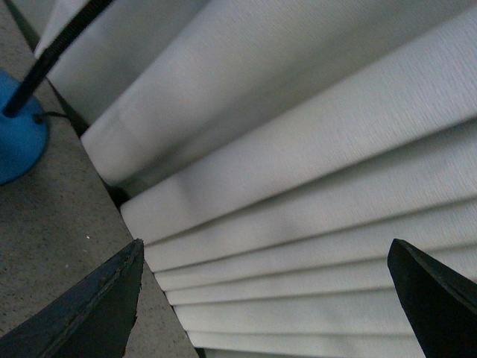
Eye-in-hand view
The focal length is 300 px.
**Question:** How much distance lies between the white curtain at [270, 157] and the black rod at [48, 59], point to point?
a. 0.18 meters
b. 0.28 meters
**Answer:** a.

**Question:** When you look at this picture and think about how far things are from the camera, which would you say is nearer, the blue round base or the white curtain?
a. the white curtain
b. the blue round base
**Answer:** a.

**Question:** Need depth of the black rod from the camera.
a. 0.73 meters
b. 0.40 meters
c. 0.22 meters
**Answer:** c.

